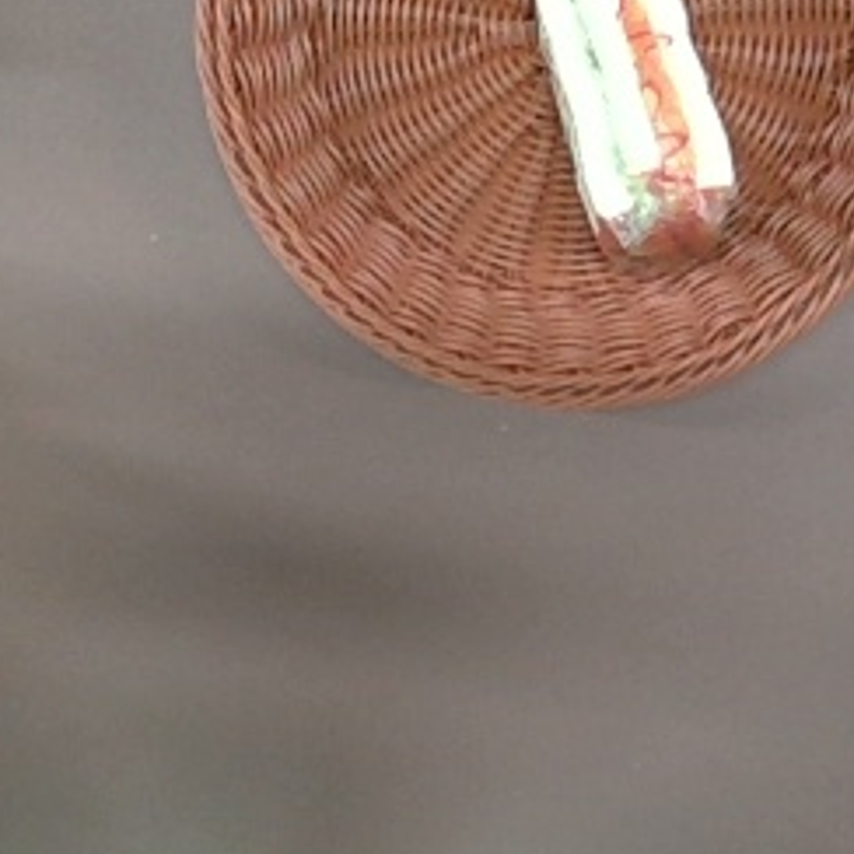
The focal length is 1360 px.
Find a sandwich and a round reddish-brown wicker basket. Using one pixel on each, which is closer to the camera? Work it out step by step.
Sandwich: pixel (628, 61), depth ≈ 47.1 cm
Round reddish-brown wicker basket: pixel (383, 169), depth ≈ 57.6 cm
Compare the depths: 47.1 < 57.6
Closer: sandwich
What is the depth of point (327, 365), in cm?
62.0
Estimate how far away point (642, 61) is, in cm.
47.2
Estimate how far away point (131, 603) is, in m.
0.672
